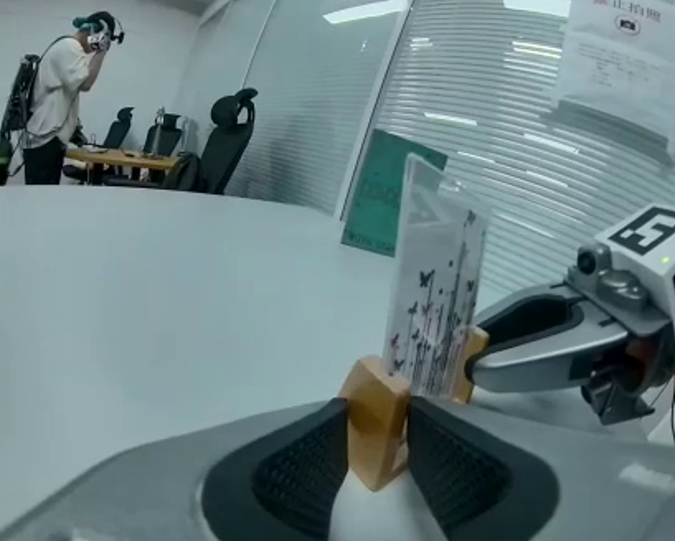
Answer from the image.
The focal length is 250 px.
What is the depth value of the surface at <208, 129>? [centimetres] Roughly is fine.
188
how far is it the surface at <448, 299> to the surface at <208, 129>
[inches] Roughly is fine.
95
